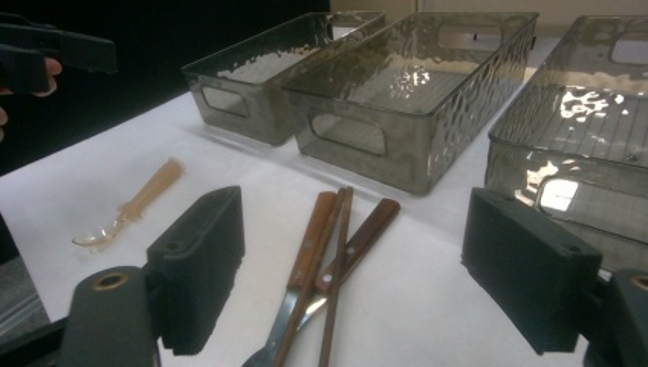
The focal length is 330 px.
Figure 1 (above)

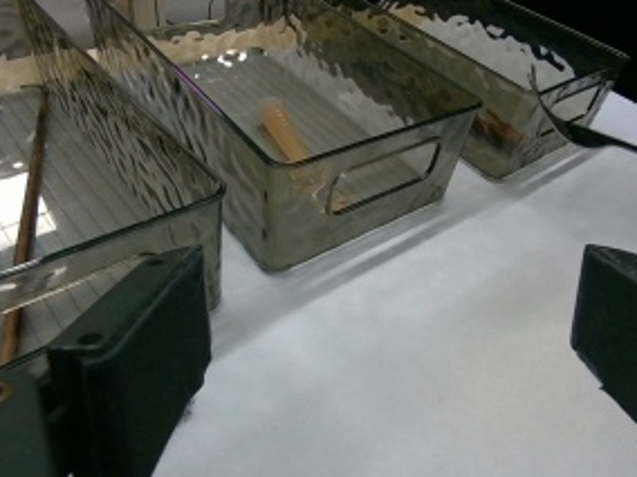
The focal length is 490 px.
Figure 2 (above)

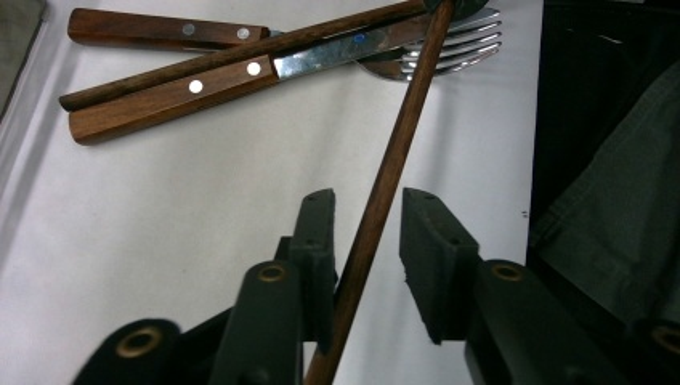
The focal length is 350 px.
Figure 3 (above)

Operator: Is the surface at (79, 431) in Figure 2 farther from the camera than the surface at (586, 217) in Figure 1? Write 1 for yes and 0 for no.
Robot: 0
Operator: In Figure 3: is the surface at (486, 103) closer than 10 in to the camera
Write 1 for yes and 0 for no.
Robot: 1
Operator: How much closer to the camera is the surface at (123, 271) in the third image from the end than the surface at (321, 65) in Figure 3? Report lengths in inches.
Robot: 3.8
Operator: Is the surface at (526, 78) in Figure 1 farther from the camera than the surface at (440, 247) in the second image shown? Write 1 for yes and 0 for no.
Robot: 1
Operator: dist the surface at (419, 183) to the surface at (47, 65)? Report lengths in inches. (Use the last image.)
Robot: 7.6
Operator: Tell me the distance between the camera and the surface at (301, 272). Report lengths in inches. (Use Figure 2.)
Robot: 11.0
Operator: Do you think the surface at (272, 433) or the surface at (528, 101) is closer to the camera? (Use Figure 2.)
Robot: surface at (272, 433)
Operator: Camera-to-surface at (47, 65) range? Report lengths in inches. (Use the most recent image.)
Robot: 6.9
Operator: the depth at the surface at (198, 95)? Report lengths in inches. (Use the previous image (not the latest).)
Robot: 10.2
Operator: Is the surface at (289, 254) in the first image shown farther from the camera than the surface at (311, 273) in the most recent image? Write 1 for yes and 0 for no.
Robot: 1
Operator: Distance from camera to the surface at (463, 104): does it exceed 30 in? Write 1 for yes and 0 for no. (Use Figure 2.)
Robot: 0
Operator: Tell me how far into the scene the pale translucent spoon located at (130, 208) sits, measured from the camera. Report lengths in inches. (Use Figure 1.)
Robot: 13.0
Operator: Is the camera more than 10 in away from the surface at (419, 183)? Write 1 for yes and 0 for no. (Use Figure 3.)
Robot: 0
